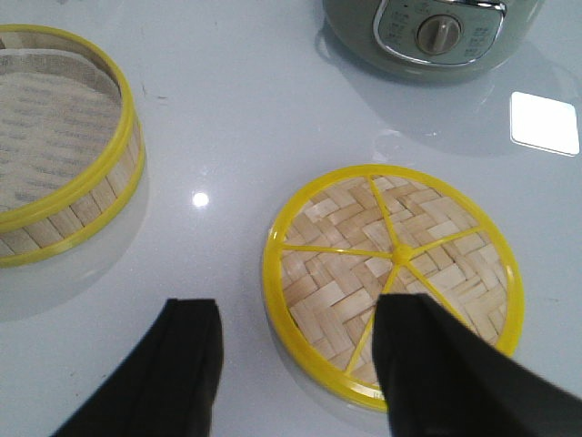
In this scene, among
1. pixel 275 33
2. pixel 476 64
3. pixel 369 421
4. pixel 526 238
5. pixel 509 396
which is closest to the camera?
pixel 509 396

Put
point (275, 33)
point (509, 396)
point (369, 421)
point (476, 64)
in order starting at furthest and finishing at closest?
1. point (275, 33)
2. point (476, 64)
3. point (369, 421)
4. point (509, 396)

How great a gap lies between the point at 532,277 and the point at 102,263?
382 millimetres

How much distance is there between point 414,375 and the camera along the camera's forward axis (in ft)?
0.278

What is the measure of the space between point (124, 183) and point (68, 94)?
0.375ft

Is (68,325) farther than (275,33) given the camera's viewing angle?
No

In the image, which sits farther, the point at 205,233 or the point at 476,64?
the point at 476,64

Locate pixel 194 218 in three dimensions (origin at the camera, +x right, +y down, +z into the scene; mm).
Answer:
(-86, 9, 410)

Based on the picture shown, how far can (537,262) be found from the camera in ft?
1.381

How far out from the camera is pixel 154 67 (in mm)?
501

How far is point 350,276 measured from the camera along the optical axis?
1.169 ft

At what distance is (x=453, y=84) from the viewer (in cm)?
53.4

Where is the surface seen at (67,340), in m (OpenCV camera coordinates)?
(-0.169, 0.101, 0.346)

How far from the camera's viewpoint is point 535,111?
1.714 ft

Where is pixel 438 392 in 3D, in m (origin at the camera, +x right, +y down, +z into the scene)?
(0.027, 0.033, 0.080)

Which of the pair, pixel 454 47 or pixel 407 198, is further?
pixel 454 47

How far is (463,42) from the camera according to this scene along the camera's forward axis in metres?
0.445

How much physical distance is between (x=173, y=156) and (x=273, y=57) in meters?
0.180

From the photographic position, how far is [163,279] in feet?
1.239

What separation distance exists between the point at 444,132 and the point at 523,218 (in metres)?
0.121

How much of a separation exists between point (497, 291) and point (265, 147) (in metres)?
0.253

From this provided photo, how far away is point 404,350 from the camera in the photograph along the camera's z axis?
0.296 feet

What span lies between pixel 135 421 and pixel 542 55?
2.151 ft
